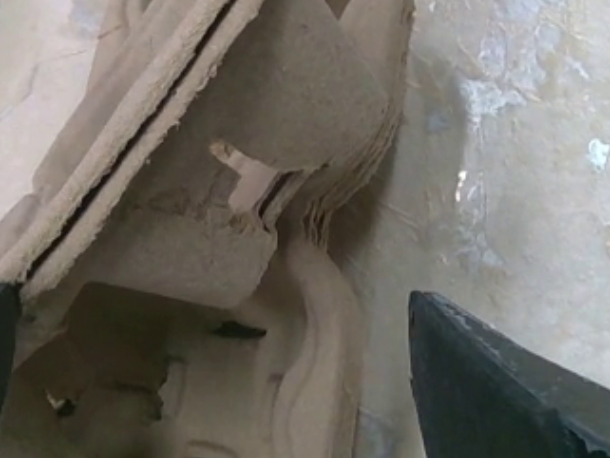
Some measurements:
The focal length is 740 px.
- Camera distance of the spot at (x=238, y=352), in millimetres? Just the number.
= 245
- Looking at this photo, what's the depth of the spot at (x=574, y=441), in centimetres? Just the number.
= 8.4
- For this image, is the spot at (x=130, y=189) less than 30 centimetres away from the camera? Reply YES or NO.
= YES
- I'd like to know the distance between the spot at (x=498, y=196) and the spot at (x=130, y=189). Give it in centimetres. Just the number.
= 14.9
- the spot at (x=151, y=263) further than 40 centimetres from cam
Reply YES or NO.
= NO
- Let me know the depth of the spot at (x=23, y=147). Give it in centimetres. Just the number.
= 32.9
